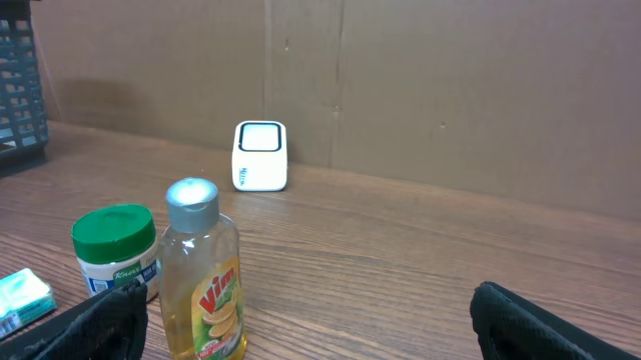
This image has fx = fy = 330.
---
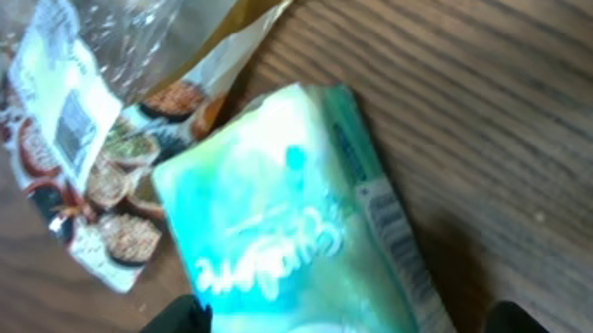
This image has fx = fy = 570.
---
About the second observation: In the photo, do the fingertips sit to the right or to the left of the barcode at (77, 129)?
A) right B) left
A

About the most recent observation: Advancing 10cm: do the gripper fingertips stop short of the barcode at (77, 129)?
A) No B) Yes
A

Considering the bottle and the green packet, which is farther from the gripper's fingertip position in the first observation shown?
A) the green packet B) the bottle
A

